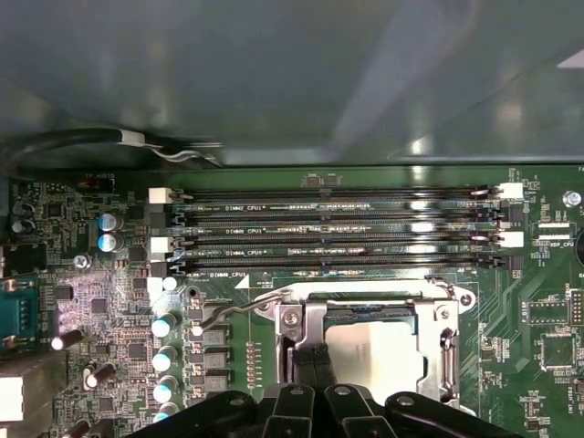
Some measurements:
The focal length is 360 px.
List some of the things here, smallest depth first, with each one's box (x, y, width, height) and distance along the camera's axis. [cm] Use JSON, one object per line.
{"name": "silver screw", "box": [397, 396, 17, 11], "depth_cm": 10.4}
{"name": "black cable", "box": [0, 128, 191, 51], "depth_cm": 10.8}
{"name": "silver cylindrical capacitor", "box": [51, 329, 33, 21], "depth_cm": 15.3}
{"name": "silver cylindrical capacitor", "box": [98, 213, 26, 19], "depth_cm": 15.6}
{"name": "silver cylindrical capacitor", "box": [98, 233, 27, 20], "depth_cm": 15.6}
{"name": "silver cylindrical capacitor", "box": [151, 345, 27, 27], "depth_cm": 15.6}
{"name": "silver cylindrical capacitor", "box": [152, 375, 27, 28], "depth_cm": 15.6}
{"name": "silver cylindrical capacitor", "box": [151, 313, 26, 25], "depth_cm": 15.6}
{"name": "silver cylindrical capacitor", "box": [86, 362, 29, 26], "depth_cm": 16.0}
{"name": "silver cylindrical capacitor", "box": [11, 220, 25, 15], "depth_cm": 16.0}
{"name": "silver screw", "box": [282, 311, 18, 16], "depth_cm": 16.1}
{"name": "silver cylindrical capacitor", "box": [153, 402, 26, 20], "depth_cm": 16.2}
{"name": "silver screw", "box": [73, 255, 17, 14], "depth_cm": 16.3}
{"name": "green motherboard", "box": [11, 165, 573, 272], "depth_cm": 16.4}
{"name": "silver screw", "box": [562, 191, 20, 17], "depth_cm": 16.9}

